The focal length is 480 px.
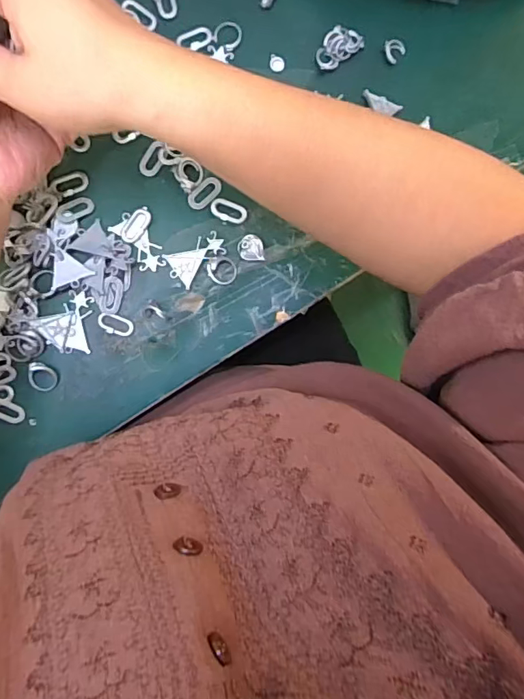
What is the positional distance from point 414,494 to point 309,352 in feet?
1.240

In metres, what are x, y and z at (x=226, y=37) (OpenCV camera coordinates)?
(-0.026, -0.223, 0.345)

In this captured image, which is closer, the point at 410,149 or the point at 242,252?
the point at 410,149

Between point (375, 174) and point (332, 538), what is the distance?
0.172m

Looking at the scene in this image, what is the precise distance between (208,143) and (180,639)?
0.215 meters

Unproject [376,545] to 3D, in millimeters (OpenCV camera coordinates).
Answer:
(45, 77, 188)

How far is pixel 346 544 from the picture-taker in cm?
19.5

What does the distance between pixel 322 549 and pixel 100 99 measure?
22.1cm

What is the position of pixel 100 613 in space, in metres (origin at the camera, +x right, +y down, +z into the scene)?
(-0.065, 0.106, 0.189)

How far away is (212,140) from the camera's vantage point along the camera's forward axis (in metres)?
0.230

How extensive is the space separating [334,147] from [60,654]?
0.815 feet

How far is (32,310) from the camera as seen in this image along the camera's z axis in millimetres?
334

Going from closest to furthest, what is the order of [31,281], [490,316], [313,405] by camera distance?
1. [490,316]
2. [313,405]
3. [31,281]

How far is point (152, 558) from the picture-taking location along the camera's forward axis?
20.4cm

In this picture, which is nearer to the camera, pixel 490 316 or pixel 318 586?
pixel 318 586

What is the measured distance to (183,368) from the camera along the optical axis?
356 mm

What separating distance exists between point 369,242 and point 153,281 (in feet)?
0.529

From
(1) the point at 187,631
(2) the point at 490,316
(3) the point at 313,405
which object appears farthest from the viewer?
(3) the point at 313,405

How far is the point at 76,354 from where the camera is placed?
1.123ft

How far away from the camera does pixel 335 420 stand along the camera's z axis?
23.9cm

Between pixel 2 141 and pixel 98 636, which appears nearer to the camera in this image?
pixel 98 636

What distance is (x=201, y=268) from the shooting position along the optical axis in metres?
0.349

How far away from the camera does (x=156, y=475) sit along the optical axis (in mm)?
252
